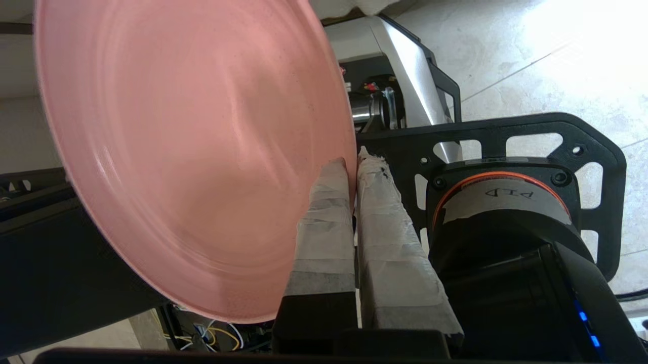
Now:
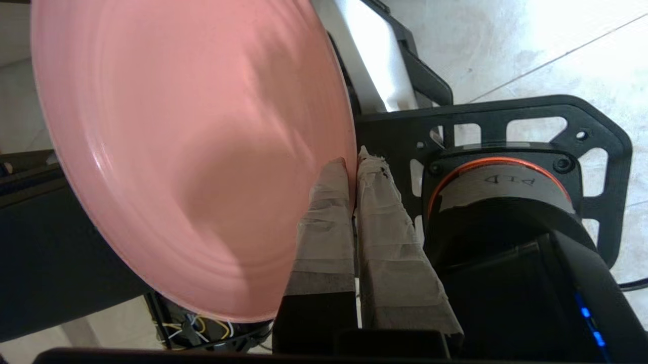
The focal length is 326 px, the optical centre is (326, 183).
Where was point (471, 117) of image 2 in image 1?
[471, 134]
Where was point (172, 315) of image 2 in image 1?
[183, 328]
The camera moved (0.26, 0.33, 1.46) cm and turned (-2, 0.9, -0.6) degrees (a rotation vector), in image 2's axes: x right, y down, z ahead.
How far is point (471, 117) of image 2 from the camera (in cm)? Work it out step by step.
Match in image 1: (471, 134)
Lens distortion: small
With the camera's turn undone = (471, 134) rotated by (2, -0.9, 0.6) degrees = (466, 124)
Shift in y = 124 - 117 = 7 px, too small to triangulate
Depth ~ 22.1 cm
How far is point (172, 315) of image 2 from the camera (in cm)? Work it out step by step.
Match in image 1: (183, 328)
Lens distortion: small
With the camera's turn undone = (183, 328) rotated by (2, -0.9, 0.6) degrees = (178, 314)
Shift in x = 178 - 172 = 6 px, too small to triangulate
Depth ~ 49.4 cm
